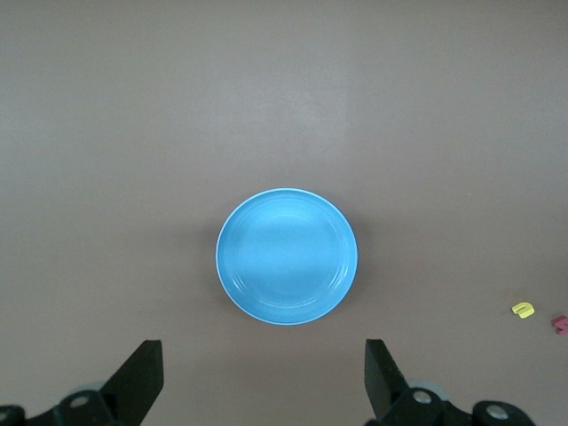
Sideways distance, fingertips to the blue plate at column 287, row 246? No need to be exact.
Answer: 0.01 metres to the right
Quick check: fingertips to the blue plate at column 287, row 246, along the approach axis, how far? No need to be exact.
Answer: 0.34 metres
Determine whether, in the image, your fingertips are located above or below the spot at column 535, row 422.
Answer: above
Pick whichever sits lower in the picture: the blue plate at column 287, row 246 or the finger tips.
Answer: the finger tips
